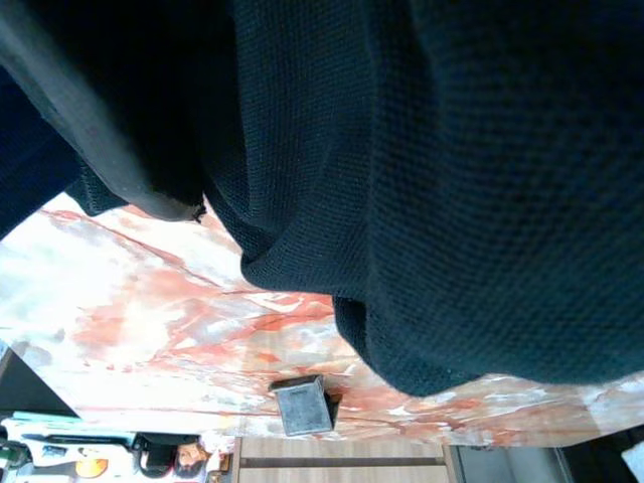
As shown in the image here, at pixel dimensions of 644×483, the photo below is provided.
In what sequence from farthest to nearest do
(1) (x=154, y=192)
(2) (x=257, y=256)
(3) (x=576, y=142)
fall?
1. (2) (x=257, y=256)
2. (1) (x=154, y=192)
3. (3) (x=576, y=142)

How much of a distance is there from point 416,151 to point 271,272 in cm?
4.5

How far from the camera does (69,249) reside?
24.1 cm

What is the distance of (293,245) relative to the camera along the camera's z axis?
8.2 centimetres

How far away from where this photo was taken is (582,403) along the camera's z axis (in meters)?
0.569

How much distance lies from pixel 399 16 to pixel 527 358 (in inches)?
2.34

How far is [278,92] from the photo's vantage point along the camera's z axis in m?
0.070

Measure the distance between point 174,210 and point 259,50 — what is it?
3.8 centimetres

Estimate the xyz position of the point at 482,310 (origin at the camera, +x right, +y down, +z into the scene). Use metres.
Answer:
(0.025, 0.010, 0.063)

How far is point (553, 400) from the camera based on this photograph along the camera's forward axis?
22.60 inches

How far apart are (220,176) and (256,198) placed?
0.044 feet

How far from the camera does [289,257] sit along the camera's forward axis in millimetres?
85

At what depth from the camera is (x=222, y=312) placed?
32.9 centimetres

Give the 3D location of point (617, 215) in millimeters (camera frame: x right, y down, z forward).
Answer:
(38, -4, 52)

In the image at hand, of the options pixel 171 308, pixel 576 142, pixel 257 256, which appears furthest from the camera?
pixel 171 308

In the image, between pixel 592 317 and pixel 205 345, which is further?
pixel 205 345

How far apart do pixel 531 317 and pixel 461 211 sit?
0.019 m

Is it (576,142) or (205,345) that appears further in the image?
(205,345)

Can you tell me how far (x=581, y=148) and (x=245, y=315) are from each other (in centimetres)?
31.0

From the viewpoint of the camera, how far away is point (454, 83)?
0.060 m

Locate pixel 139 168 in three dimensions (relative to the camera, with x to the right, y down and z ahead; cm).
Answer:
(-3.1, -1.4, 6.8)

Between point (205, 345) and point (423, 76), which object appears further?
point (205, 345)

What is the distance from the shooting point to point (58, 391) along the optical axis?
1.659ft
